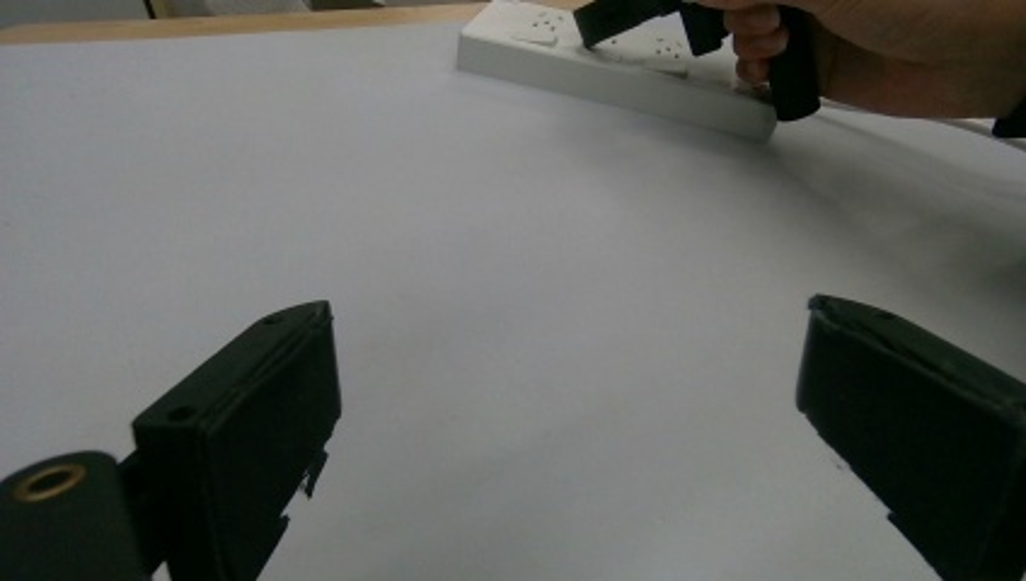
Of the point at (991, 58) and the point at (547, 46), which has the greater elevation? point at (991, 58)
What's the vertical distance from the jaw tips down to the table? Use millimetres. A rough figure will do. 72
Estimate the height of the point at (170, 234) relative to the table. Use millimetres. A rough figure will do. 0
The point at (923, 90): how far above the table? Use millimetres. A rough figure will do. 60
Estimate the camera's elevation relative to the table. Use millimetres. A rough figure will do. 157
